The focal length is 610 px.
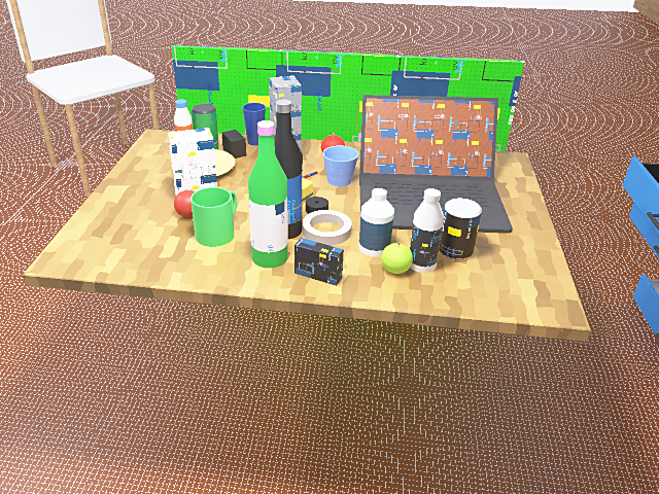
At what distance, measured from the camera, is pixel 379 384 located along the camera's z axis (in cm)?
182.8

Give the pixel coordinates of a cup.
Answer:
(339,169)

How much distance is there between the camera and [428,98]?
154.6 centimetres

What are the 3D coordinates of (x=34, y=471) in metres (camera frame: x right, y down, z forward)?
(-0.760, 0.580, 1.532)

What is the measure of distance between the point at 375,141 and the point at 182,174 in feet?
1.61

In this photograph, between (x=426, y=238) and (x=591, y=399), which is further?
(x=591, y=399)

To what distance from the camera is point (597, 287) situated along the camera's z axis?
7.381 feet

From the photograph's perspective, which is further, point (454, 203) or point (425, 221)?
point (454, 203)

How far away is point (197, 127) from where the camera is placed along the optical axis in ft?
5.34

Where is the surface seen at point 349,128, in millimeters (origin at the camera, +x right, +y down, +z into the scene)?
(68, -405, 2086)

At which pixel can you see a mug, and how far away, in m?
(213, 219), 1.268 m

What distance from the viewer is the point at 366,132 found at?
5.091 feet

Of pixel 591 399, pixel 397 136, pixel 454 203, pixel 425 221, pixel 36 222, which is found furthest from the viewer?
pixel 36 222

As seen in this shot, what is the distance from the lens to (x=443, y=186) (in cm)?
152.8

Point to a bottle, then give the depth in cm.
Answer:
[376, 224], 125.1 cm

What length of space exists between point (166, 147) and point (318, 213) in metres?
0.57

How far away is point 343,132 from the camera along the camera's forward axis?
2.10 m

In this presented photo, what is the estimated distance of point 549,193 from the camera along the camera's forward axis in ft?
9.19

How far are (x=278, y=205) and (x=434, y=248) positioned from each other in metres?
0.32

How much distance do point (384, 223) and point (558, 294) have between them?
0.36m
